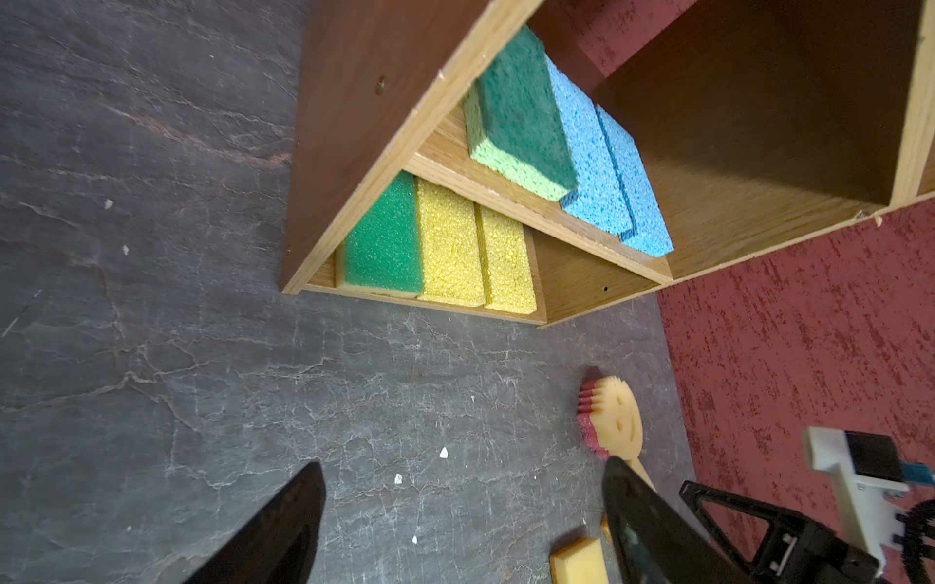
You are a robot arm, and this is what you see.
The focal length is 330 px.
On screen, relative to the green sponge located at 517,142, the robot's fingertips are lower.
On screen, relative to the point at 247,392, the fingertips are lower.
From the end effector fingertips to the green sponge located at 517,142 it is 138 mm.
